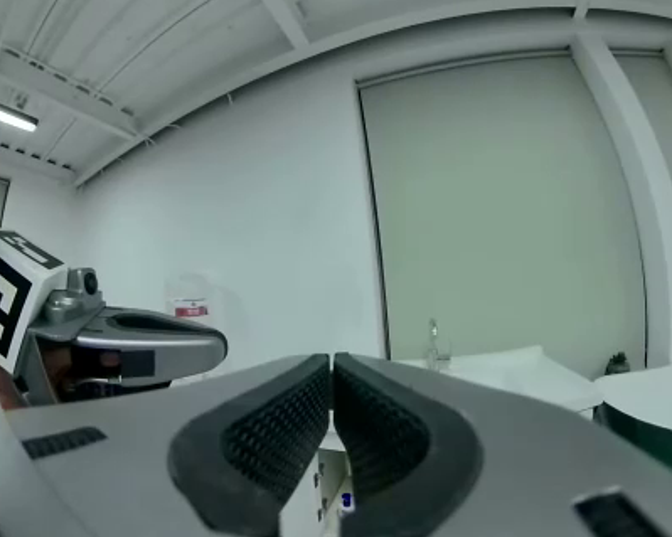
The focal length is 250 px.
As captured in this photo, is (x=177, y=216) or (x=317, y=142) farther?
(x=177, y=216)

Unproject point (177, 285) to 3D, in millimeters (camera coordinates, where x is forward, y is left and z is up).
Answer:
(1358, 919, -119)

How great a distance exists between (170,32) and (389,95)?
1.53 m

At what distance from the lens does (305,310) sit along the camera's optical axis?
1387 millimetres

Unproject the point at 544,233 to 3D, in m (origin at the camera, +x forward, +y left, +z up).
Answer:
(1.123, -1.098, 0.153)

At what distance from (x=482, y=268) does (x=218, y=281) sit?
1.57 m

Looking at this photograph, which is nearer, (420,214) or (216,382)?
(216,382)

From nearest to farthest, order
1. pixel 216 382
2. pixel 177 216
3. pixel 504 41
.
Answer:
pixel 216 382 → pixel 504 41 → pixel 177 216

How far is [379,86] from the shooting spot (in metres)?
1.41

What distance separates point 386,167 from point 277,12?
3.639 ft

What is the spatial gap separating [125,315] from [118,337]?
0.171 feet

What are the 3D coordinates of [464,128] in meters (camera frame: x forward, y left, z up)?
(1.253, -0.752, 0.789)

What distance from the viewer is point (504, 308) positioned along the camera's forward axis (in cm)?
118.8

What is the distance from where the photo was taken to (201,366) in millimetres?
165

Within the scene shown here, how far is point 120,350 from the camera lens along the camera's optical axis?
13.2 centimetres

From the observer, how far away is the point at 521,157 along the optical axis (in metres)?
1.16

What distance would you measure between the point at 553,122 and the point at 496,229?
78.3 cm

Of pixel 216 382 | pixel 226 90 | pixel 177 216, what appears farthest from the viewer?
pixel 177 216

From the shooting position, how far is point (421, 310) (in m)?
1.32

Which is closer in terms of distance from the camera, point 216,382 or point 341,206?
point 216,382

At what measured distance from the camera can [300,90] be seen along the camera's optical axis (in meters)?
1.43

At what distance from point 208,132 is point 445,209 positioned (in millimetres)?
1813

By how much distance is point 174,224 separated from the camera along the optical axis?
176.0cm
